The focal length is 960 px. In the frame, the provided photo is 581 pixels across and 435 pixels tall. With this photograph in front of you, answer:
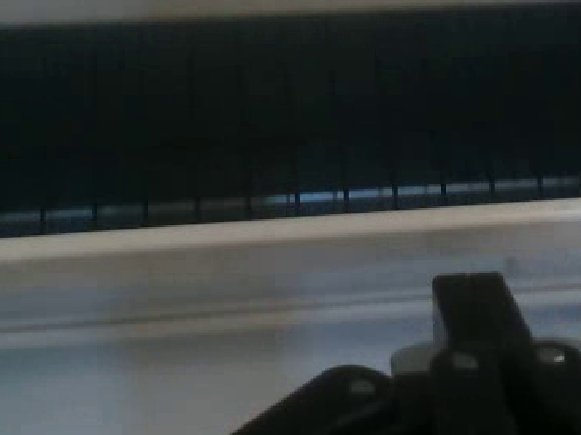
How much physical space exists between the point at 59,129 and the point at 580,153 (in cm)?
24.7

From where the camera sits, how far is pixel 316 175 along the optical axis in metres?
0.47

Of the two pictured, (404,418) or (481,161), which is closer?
(404,418)

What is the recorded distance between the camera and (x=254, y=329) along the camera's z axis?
0.46 m

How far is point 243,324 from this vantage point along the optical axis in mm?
448

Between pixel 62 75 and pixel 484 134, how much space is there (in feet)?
0.65

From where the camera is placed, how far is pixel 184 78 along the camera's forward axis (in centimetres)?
44.1

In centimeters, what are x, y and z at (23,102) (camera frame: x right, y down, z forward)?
(-11.9, -5.1, 42.7)

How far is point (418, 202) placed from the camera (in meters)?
0.48

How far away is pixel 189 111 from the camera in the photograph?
458 millimetres

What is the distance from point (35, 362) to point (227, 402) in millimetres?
92

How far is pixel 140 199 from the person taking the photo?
0.47 metres

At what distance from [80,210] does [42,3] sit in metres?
0.29

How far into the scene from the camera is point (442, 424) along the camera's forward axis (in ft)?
0.39

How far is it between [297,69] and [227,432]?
0.17 meters

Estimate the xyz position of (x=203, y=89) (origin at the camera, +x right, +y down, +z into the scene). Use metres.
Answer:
(-0.041, -0.060, 0.448)

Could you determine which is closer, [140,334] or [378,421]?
[378,421]

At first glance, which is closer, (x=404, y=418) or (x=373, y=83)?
(x=404, y=418)

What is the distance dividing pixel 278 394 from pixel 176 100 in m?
0.15

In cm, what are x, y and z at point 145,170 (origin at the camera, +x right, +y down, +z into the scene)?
(-7.1, -2.3, 47.2)

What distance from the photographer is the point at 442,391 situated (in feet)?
0.41
